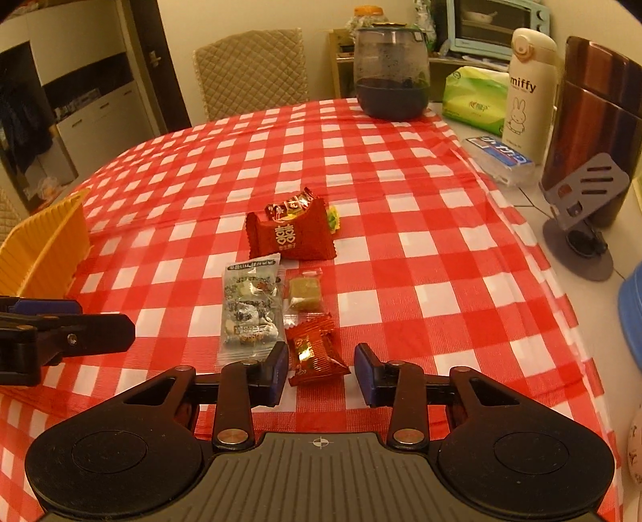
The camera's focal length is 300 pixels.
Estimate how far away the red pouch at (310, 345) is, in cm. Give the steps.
Real size ≈ 3.4 cm
Edges: (304, 321), (320, 379)
Size in the image = √((320 - 304)² + (379 - 321)²) = 60 px
Depth = focal length · real size / size in the image = 300 · 3.4 / 60 = 17.0 cm
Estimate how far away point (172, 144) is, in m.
0.518
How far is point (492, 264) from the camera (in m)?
0.211
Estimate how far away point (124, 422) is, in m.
0.053
